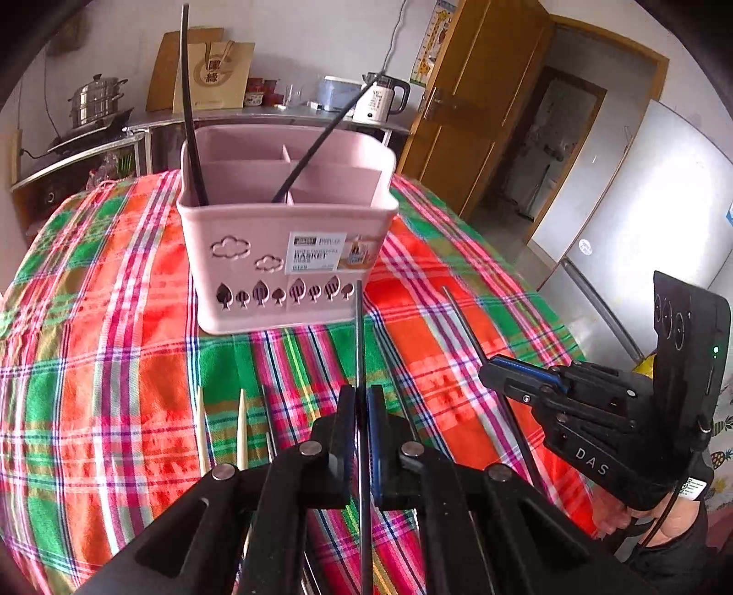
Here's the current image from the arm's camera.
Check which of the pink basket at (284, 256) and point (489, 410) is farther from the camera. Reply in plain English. Point (489, 410).
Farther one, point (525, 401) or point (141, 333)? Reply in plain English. I think point (141, 333).
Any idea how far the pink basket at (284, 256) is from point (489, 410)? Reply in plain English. approx 20.8 cm
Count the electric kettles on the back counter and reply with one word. One
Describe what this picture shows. A gripper holds a dark chopstick over a colourful plaid tablecloth with more chopsticks and a pink divided basket on it, while a hand holds a second black gripper on the right in a kitchen.
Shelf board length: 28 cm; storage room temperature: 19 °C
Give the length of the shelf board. 28 cm
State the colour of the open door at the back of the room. The open door is brown.
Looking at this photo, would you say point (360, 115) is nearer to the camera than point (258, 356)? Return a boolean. false
